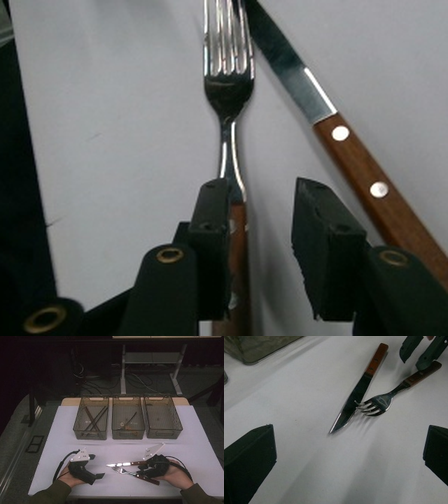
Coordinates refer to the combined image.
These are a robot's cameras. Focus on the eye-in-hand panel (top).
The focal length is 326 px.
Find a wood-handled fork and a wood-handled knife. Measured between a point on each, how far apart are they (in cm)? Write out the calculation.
Wood-handled fork: at (229, 90), depth ≈ 15.0 cm
Wood-handled knife: at (352, 163), depth ≈ 12.6 cm
Gap across the image ≈ 6.0 cm
Depth gap = 15.0 − 12.6 = 2.4 cm
Distance = √(gap across the image² + depth gap²) = √(6.0² + 2.4²) = 6.5 cm
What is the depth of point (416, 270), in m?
0.063
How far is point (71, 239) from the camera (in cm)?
13.9
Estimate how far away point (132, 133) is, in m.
0.153
